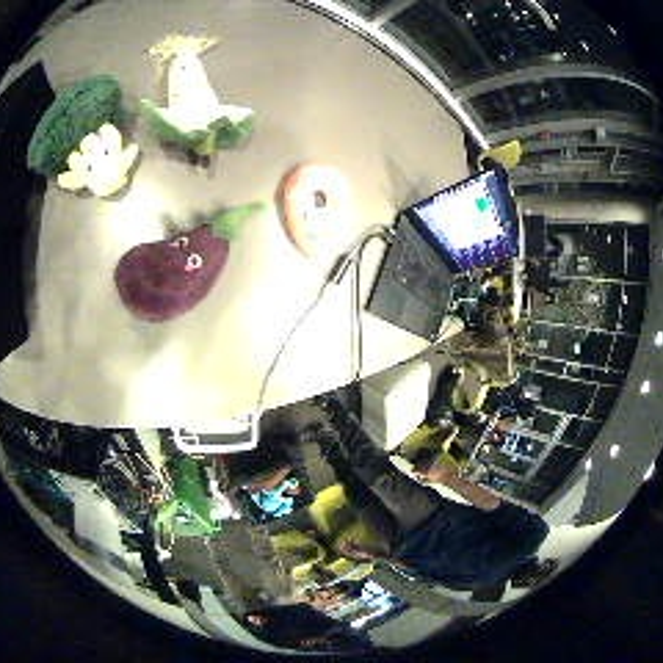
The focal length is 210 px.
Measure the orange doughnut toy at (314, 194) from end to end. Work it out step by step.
True span ≈ 15.0 cm
Edge pixels: (310, 163), (323, 250)
Span in pixels = √((323 − 310)² + (250 − 163)²) = 88 px
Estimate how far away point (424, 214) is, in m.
0.448
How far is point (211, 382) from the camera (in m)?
0.271
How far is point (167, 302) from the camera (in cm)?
17.4
